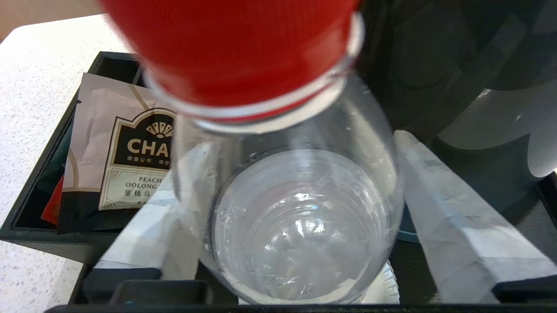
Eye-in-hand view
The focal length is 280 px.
Point (134,121) further away than point (27,161)? Return a boolean.
Answer: False
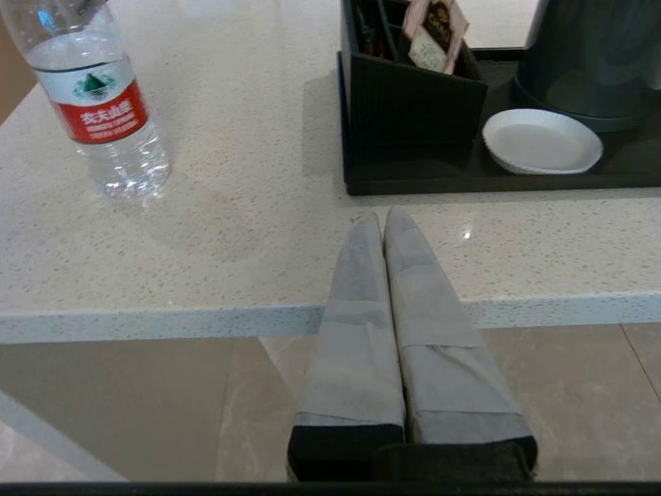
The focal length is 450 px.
Point (279,444) further away than point (98,143)? Return a boolean.
Answer: True
